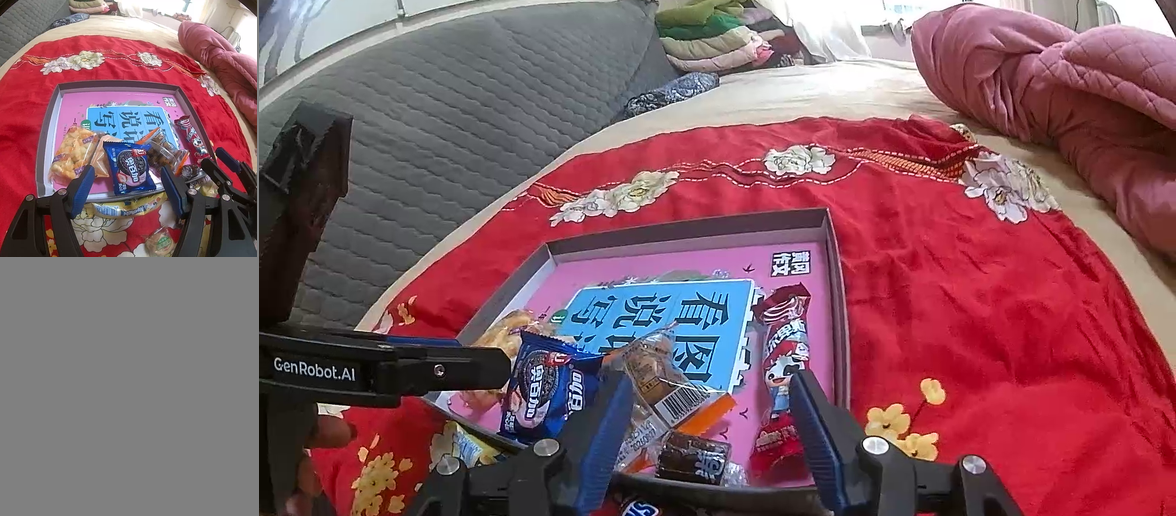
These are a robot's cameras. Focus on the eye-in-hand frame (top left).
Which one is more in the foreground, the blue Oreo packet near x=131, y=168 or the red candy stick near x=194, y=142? The blue Oreo packet is in front.
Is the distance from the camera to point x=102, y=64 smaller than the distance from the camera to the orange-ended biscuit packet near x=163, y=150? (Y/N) N
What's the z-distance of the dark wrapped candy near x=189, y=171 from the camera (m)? Looks like 0.165 metres.
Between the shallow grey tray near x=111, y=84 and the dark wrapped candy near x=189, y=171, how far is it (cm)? Approximately 22.9 centimetres.
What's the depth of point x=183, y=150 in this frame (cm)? About 18.8 centimetres from the camera.
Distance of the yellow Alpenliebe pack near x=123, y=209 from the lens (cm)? It's about 12.8 centimetres away.
